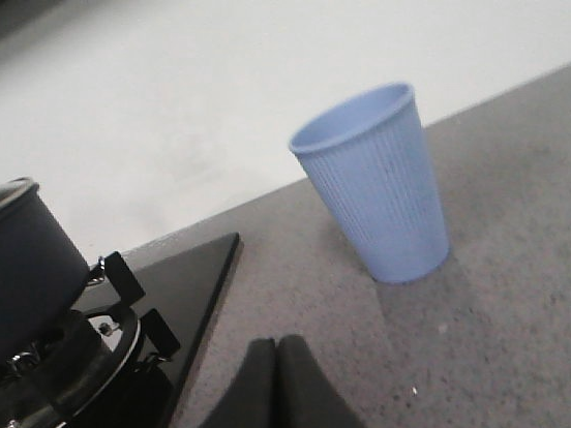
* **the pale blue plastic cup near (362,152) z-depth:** 27.6 cm.
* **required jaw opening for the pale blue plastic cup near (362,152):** 6.5 cm.
